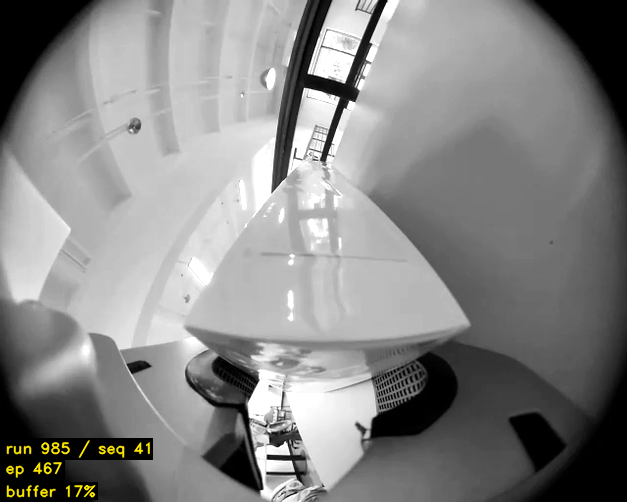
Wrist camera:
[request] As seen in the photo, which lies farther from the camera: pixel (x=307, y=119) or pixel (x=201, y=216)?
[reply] pixel (x=307, y=119)
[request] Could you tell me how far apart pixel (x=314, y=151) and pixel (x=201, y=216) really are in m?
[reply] 3.43 m
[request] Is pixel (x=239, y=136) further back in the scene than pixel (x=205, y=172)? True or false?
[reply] true
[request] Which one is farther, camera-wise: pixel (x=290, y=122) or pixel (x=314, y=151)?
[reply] pixel (x=314, y=151)
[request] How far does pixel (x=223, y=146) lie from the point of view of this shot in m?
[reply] 2.44 m
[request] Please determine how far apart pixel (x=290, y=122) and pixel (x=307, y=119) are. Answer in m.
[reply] 5.52 m
